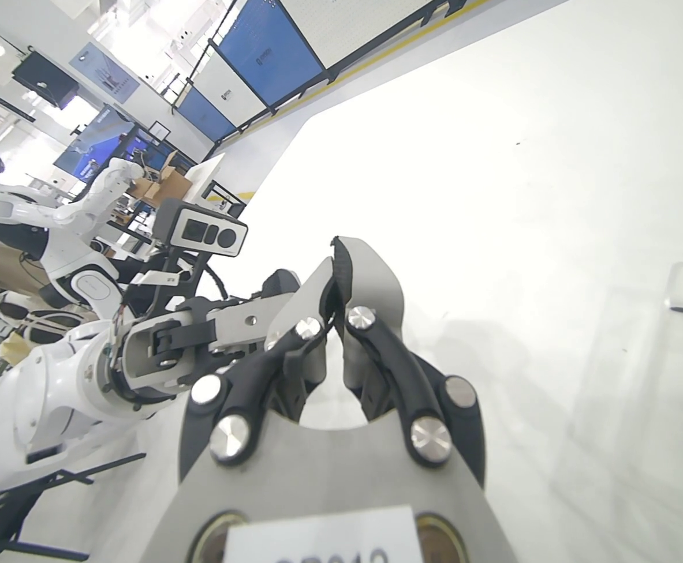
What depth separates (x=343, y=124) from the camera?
0.497 meters

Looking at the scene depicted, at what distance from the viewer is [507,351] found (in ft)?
0.571

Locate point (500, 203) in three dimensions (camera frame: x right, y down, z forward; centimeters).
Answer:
(14.0, -6.9, 22.2)

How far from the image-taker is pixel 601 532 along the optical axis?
12.4 cm

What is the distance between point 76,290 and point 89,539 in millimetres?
1582

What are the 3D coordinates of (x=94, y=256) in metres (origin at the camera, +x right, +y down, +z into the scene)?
(-1.562, -0.167, 1.613)

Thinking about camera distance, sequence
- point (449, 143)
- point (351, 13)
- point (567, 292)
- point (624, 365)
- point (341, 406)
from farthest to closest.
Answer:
point (351, 13) > point (449, 143) > point (341, 406) > point (567, 292) > point (624, 365)

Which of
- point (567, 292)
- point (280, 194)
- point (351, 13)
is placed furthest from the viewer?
point (351, 13)

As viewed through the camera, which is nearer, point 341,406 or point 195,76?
point 341,406

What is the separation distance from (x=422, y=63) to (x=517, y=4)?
0.539m

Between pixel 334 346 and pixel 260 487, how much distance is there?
0.206m

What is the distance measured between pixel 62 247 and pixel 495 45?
7.172 ft

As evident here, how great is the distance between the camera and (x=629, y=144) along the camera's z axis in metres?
0.180

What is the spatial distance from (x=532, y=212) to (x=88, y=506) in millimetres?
3043

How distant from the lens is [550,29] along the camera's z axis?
27.2cm

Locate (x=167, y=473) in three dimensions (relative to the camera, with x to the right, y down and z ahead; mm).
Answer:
(-963, 1059, 1522)

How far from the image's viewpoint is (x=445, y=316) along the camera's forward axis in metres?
0.209

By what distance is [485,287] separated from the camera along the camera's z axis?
200mm

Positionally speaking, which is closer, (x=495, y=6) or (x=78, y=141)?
(x=495, y=6)

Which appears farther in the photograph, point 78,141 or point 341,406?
point 78,141

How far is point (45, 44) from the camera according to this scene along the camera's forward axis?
9.697 feet

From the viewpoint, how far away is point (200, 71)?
341.7cm
